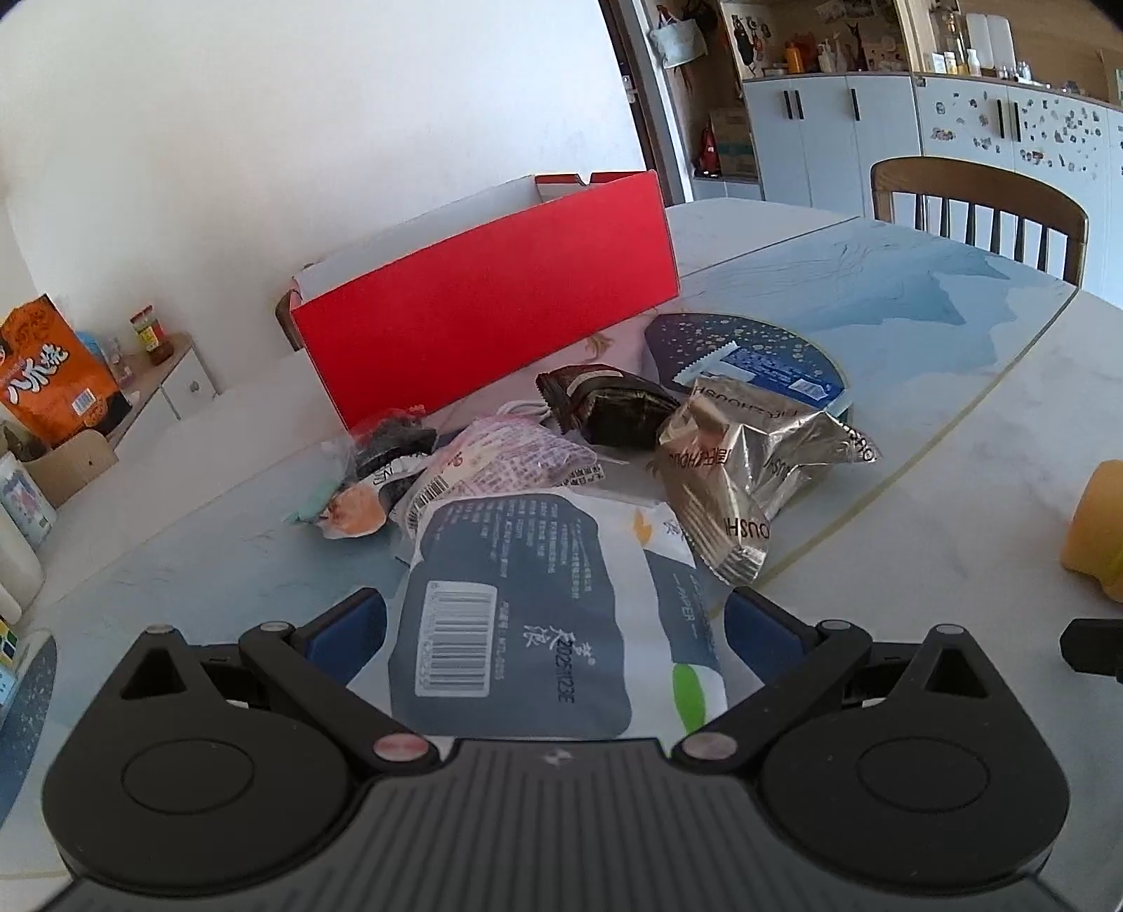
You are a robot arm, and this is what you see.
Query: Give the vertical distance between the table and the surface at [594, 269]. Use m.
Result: Approx. 0.049 m
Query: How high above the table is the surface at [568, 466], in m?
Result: Approx. 0.035 m
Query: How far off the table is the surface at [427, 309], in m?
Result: Approx. 0.071 m
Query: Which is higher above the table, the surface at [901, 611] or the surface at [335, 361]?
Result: The surface at [335, 361]
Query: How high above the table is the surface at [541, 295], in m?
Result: Approx. 0.046 m
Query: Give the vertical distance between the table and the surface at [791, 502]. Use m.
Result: Approx. 0.000 m
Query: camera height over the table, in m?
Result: Approx. 0.158 m
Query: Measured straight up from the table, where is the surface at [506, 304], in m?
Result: Approx. 0.050 m
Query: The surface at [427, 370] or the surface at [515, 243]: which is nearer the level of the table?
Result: The surface at [427, 370]
